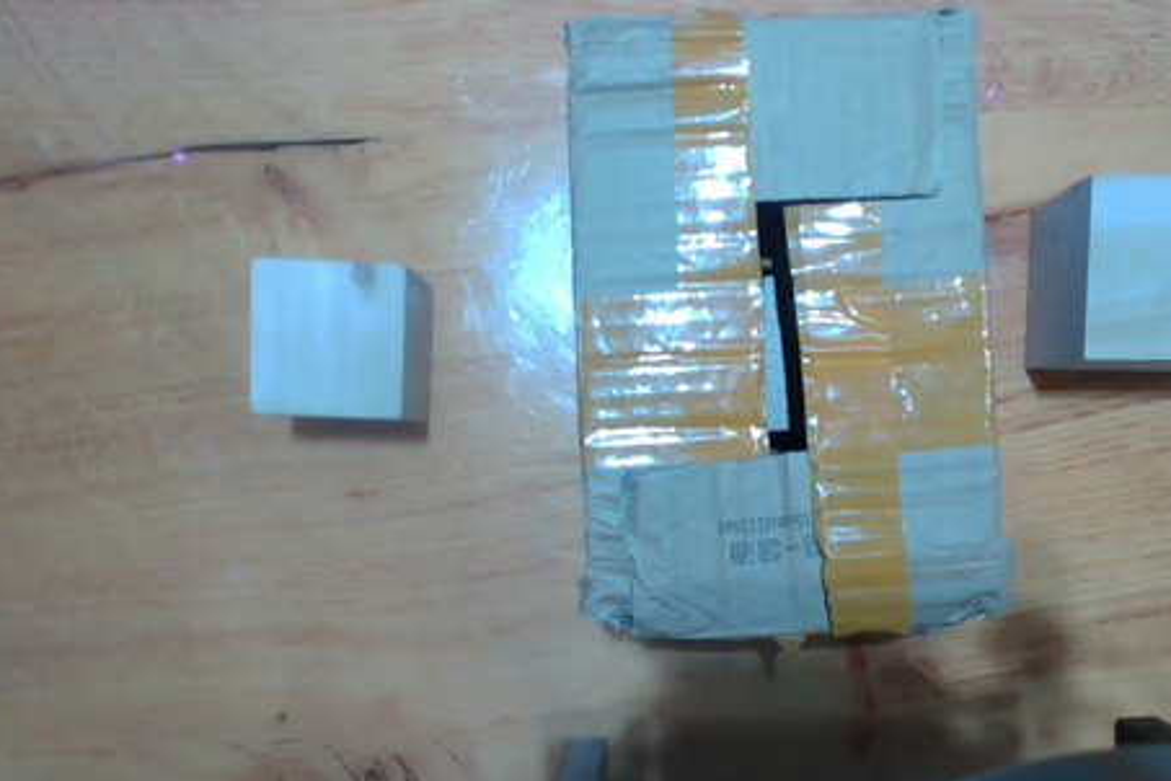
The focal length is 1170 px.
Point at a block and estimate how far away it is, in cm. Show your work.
Position in the image: (1154, 244)
Endpoints: (1155, 177), (1155, 371)
Size in the image = 371 - 177 = 194 px
Real size ≈ 6.0 cm
Depth = focal length · real size / size in the image = 1170 · 6.0 / 194 = 36.2 cm
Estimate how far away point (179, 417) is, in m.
0.42
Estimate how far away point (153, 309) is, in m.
0.42
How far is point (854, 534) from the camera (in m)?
0.31
